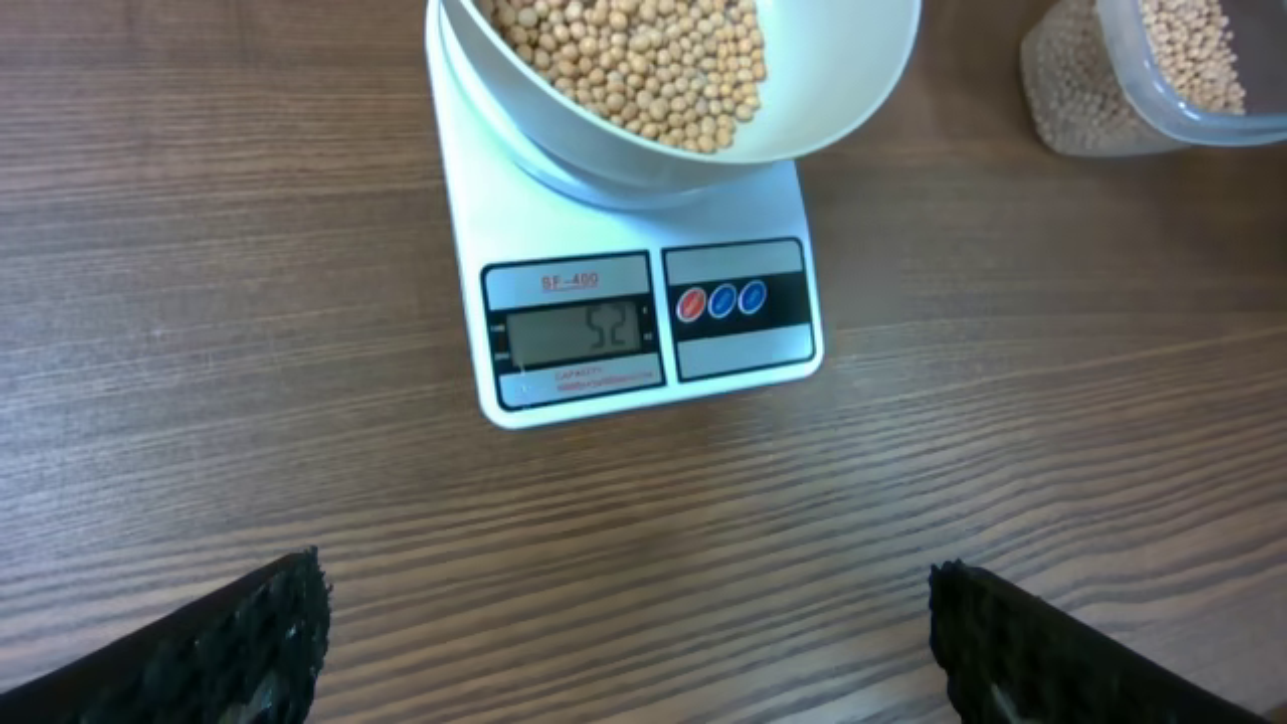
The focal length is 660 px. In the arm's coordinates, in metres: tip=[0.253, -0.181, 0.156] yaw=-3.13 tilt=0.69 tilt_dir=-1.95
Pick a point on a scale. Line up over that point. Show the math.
Scale: at (640, 292)
Going straight down, the gripper lands at: (509, 521)
Error right in the image ≈ 0.045 m
Error up in the image ≈ 0.090 m
Image right, in the arm's axes = (cos(yaw), sin(yaw)) = (cos(-3.13), sin(-3.13)) = (-1.000, -0.012)
Image up, in the arm's axes = (-sin(yaw), cos(yaw)) = (0.012, -1.000)
Move = error right × image right + error up × image up = 0.045 × (-1.000, -0.012) + 0.090 × (0.012, -1.000) = (-0.044, -0.091) m
Target = tip + move = (0.253, -0.181) + (-0.044, -0.091) = (0.209, -0.272) m
Length of the move = √((-0.044)² + (-0.091)²) = 0.101 m
Lined up to begin with (within 0.02 m)? 0.101 ≥ 0.02, so no
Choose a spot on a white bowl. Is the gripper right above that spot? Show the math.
White bowl: at (837, 41)
Going straight down, the gripper lands at: (509, 521)
Error right in the image ≈ 0.105 m
Error up in the image ≈ 0.180 m
Image right, in the arm's axes = (cos(yaw), sin(yaw)) = (cos(-3.13), sin(-3.13)) = (-1.000, -0.012)
Image up, in the arm's axes = (-sin(yaw), cos(yaw)) = (0.012, -1.000)
Move = error right × image right + error up × image up = 0.105 × (-1.000, -0.012) + 0.180 × (0.012, -1.000) = (-0.103, -0.181) m
Target = tip + move = (0.253, -0.181) + (-0.103, -0.181) = (0.150, -0.362) m
Length of the move = √((-0.103)² + (-0.181)²) = 0.208 m
Lined up (within 0.02 m)? 0.208 ≥ 0.02, so no
